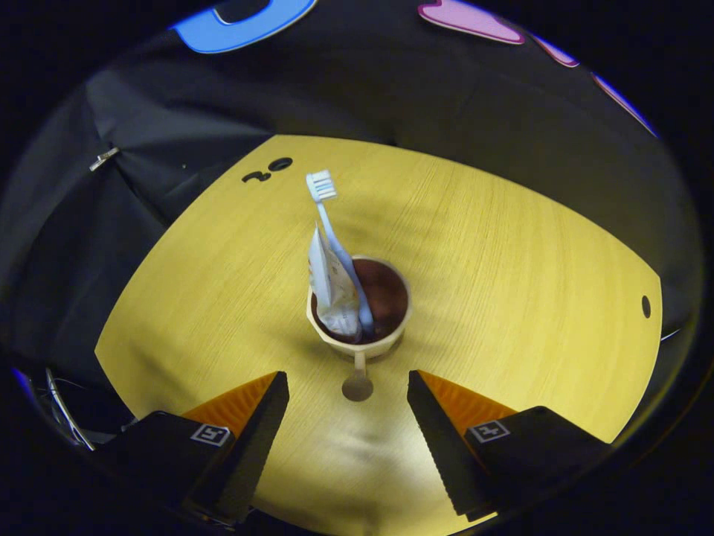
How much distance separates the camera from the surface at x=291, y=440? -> 7in.
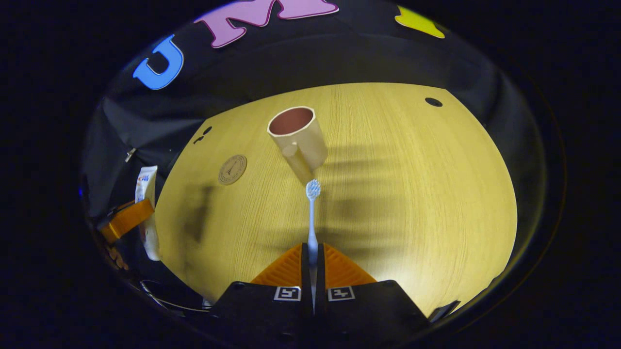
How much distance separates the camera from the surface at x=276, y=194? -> 11in.
